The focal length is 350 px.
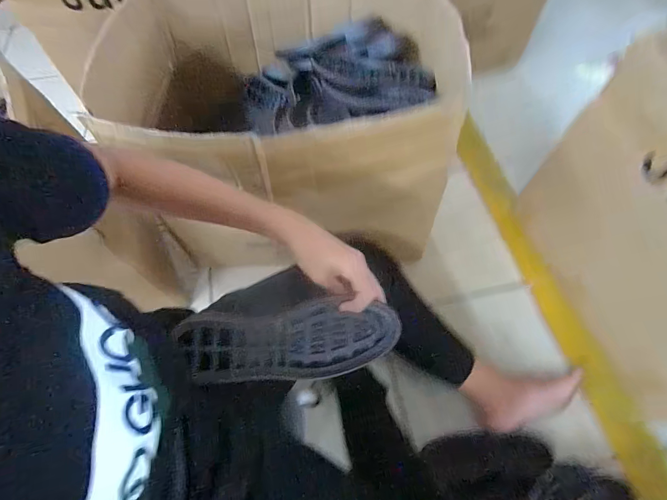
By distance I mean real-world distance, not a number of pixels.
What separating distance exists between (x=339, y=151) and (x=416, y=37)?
40.8 centimetres

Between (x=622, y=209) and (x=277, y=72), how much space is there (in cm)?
79.0

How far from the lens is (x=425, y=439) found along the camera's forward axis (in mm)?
699

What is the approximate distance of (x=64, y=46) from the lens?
1002 mm

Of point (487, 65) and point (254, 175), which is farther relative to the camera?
point (487, 65)

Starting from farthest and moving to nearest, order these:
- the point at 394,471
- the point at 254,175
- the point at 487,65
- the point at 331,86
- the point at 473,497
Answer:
the point at 487,65 > the point at 331,86 > the point at 394,471 > the point at 473,497 > the point at 254,175

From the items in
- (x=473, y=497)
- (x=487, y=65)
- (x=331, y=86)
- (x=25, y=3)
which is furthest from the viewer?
(x=487, y=65)

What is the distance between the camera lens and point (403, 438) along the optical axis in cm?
69.2

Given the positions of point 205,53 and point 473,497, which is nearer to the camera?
point 473,497

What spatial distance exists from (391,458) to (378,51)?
820 mm

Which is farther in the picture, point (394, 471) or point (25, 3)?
point (25, 3)

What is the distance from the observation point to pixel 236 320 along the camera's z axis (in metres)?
0.39

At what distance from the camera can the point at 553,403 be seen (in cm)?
70.8

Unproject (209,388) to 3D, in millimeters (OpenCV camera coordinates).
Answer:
(-135, 150, 379)

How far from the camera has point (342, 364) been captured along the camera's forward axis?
0.41 meters

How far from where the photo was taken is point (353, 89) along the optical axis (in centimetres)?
74.9

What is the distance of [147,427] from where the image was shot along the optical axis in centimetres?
25.0

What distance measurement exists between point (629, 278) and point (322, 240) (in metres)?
0.64

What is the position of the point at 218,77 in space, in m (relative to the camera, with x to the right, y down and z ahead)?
(-0.279, -0.419, 0.849)

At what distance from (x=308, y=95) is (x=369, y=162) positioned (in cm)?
36.9

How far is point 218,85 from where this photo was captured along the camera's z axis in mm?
857

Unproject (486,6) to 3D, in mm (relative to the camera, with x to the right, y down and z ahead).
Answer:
(452, -721, 1033)

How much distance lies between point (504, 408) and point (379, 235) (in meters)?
0.43
